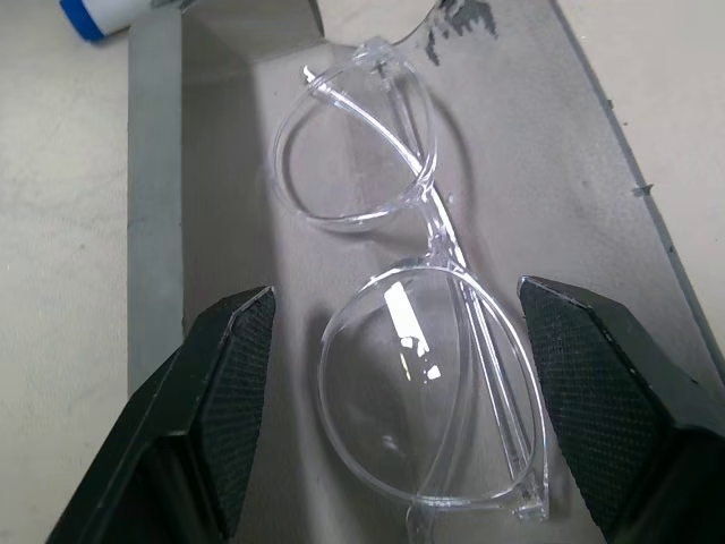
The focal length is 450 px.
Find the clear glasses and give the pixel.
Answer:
[408,341]

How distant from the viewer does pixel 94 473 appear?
57mm

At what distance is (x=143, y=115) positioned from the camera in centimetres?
12.4

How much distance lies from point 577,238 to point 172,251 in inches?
4.07

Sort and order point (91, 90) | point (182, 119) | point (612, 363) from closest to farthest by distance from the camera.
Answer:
point (612, 363), point (182, 119), point (91, 90)

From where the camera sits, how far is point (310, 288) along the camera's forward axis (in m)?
0.12

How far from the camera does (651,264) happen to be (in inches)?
4.53

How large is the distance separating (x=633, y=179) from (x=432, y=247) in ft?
0.20

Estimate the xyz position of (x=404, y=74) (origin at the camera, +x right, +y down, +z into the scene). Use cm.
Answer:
(1.4, -6.5, 14.6)

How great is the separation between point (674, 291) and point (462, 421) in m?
0.06

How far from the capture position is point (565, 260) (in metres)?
0.12

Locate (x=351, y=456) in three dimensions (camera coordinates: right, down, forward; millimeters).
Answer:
(-2, 44, 106)

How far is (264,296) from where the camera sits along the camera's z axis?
9.1 centimetres

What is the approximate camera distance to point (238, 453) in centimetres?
7.1

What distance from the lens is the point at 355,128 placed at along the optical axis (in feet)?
0.46

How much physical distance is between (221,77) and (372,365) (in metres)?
0.10

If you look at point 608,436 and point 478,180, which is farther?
point 478,180
